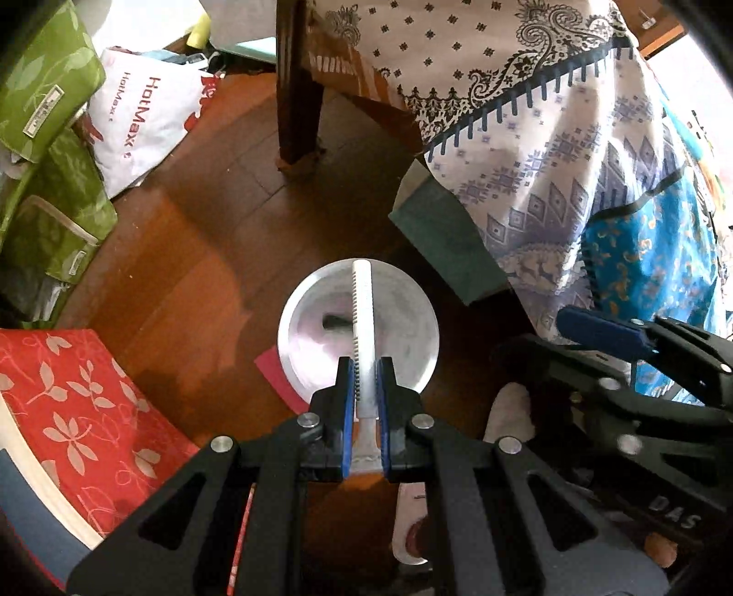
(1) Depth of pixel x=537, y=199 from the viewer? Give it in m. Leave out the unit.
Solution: 0.144
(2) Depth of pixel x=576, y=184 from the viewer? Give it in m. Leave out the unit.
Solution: 0.123
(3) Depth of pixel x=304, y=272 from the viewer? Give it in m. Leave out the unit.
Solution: 0.472
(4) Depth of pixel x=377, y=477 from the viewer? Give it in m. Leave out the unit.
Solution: 0.463
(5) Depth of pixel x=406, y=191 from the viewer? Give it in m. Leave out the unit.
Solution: 0.456
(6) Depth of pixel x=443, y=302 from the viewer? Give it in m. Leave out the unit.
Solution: 0.525
